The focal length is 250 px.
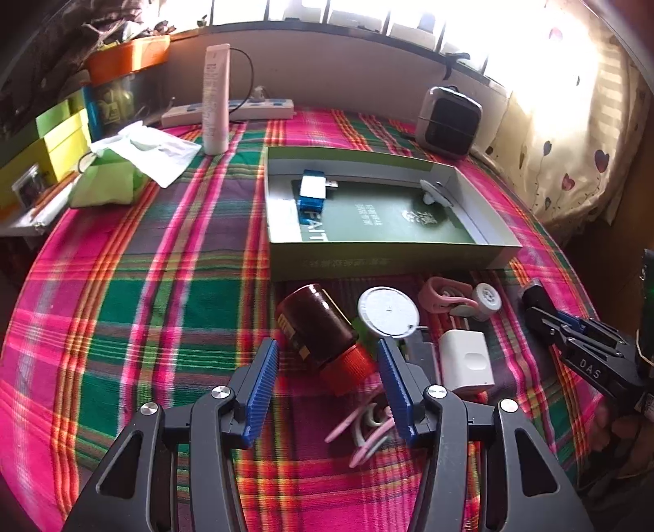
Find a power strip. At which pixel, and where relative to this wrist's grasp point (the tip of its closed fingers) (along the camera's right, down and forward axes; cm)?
(245, 110), offset (-14.5, -33.7, 23.4)

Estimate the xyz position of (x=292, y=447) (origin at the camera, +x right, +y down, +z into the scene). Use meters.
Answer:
(-0.017, 0.087, 0.108)

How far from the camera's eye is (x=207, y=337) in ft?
0.45

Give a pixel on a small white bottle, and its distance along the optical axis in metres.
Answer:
(486, 296), 0.169 metres

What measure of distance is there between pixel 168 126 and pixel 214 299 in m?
0.41

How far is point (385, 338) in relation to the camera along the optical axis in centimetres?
11.2

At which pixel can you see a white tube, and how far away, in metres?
(216, 98), 0.215 metres

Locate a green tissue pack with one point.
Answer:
(110,179)

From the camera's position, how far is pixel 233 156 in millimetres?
270

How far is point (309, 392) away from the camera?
5.02 inches

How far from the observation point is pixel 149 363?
0.12 m

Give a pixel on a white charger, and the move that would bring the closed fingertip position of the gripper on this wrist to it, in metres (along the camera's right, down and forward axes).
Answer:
(465, 362), offset (0.085, 0.016, -0.001)

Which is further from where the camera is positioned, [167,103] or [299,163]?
[167,103]

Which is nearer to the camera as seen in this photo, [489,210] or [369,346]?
[369,346]

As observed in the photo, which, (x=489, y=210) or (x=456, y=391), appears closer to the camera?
(x=456, y=391)

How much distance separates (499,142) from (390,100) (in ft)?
1.07

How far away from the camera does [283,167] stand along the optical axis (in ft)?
0.81

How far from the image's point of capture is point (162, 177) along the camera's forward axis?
0.20m

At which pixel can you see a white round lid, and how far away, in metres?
[388, 314], 0.130 metres

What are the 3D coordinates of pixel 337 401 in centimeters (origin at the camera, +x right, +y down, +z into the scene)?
(0.6, 6.8, 12.7)

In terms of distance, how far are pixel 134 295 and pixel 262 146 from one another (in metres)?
0.25

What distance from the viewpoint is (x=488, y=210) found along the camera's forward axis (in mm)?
239

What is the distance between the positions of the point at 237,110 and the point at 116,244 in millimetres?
336
